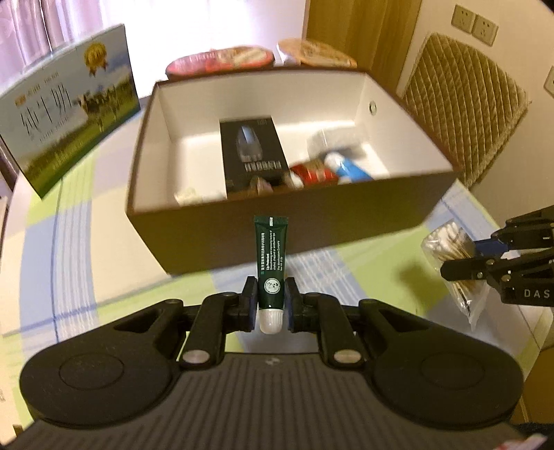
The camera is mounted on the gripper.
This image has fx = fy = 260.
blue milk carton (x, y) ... no blue milk carton in view
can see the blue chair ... 0
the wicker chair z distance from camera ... 57.7 centimeters
